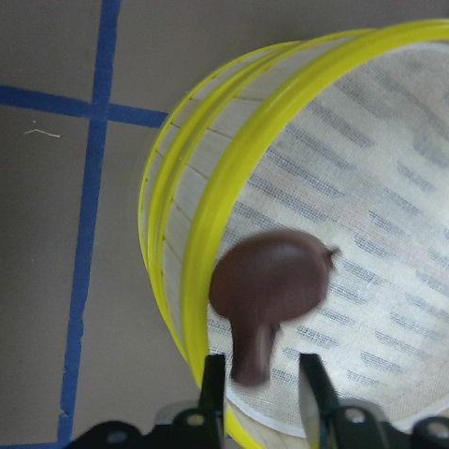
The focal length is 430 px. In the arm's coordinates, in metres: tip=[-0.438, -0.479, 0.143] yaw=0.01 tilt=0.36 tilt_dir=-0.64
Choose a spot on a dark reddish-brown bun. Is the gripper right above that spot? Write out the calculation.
Dark reddish-brown bun: pixel (267, 281)
Going straight down, the gripper lands at: (262, 381)
Error right in the image ≈ 0.006 m
Error up in the image ≈ 0.034 m
Image right, in the arm's axes = (cos(yaw), sin(yaw)) = (cos(0.01), sin(0.01)) = (1.000, 0.010)
Image up, in the arm's axes = (-sin(yaw), cos(yaw)) = (-0.010, 1.000)
Move = error right × image right + error up × image up = 0.006 × (1.000, 0.010) + 0.034 × (-0.010, 1.000) = (0.006, 0.034) m
Target = tip + move = (-0.438, -0.479) + (0.006, 0.034) = (-0.432, -0.445) m
Distance to move = √(0.006² + 0.034²) = 0.035 m
Lined up (within 0.02 m)? 0.035 ≥ 0.02, so no
